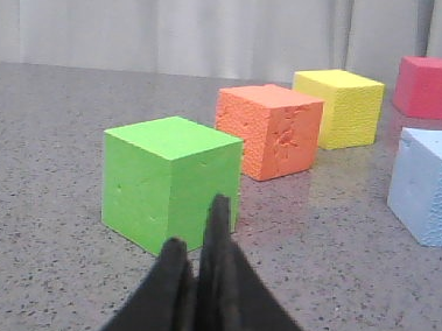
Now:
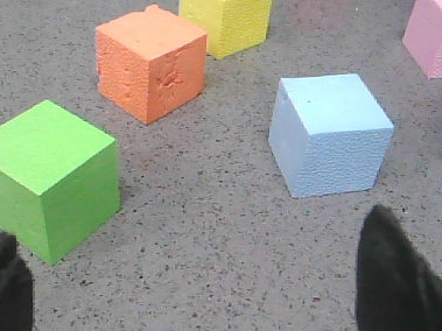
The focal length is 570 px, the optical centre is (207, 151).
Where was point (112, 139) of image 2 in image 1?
[240, 140]
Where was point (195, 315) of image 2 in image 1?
[321, 318]
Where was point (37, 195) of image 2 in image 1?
[169, 160]
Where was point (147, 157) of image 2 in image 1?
[261, 202]
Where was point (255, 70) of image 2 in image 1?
[366, 159]
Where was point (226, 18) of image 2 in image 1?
[338, 107]
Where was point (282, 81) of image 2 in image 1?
[405, 129]
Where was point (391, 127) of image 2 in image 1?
out of view
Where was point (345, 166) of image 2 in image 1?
out of view
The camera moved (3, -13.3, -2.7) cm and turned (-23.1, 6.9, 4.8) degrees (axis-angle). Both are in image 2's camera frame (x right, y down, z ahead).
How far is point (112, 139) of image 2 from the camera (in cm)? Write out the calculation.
Same point in image 1: (240, 140)
Lens distortion: small
With the camera's turn undone = (240, 140) rotated by (23.1, -6.9, -4.8) degrees = (159, -105)
Shift in y = -105 - 139 = -244 px
Pixels from centre = -105 - 151 = -256 px
Depth = (focal length * move down - pixels from centre * move ahead) / shift = (570 * (-13.3) - (-256) * (-2.7)) / (-244) = (-7581 - 691.2) / (-244) = -8272.2 / (-244) = 33.9 cm
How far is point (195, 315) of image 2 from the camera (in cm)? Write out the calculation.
Same point in image 1: (321, 318)
Lens distortion: small
With the camera's turn undone = (321, 318) rotated by (23.1, -6.9, -4.8) degrees = (251, 76)
Shift in y = 76 - 315 = -239 px
Pixels from centre = 76 - 151 = -75 px
Depth = (focal length * move down - pixels from centre * move ahead) / shift = (570 * (-13.3) - (-75) * (-2.7)) / (-239) = (-7581 - 202.5) / (-239) = -7783.5 / (-239) = 32.6 cm
